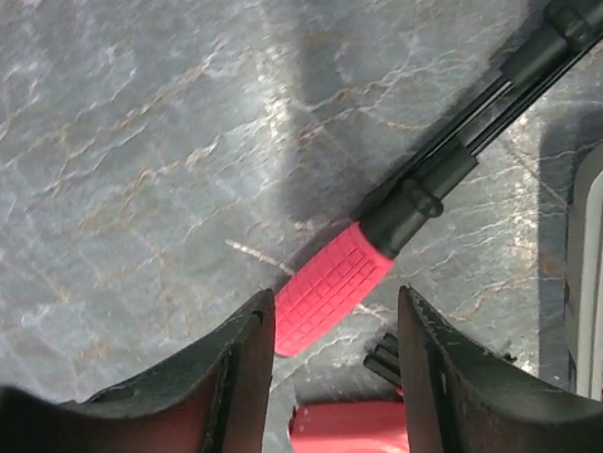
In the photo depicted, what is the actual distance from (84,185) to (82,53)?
0.046 meters

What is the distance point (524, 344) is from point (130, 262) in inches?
6.18

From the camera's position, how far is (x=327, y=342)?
0.199 metres

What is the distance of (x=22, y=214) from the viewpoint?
0.624ft

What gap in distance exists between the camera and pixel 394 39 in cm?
14.6

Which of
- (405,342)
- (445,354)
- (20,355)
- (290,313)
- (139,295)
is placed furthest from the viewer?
(20,355)

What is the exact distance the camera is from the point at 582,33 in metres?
0.126

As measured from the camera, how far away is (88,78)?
16.4cm

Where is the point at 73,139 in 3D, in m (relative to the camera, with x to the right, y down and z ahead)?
(-0.077, -0.030, 0.174)

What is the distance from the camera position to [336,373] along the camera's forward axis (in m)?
0.206

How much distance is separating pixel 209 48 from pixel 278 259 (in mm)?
76

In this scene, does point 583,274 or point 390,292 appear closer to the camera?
point 583,274

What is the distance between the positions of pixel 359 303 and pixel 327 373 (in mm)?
38

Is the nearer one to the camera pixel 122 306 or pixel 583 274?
pixel 583 274

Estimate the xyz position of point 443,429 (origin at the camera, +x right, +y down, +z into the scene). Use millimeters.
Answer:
(23, 34, 79)

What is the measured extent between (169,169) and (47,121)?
0.043 metres

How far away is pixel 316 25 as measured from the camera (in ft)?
0.483

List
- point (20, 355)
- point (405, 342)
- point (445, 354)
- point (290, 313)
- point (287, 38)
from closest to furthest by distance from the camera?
point (445, 354)
point (405, 342)
point (287, 38)
point (290, 313)
point (20, 355)

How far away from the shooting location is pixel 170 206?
18.1cm

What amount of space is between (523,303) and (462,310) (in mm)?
23

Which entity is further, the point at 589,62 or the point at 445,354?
the point at 589,62

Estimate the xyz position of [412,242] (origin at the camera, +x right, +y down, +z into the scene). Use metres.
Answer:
(0.040, 0.006, 0.174)

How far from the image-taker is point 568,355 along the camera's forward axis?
18.7cm
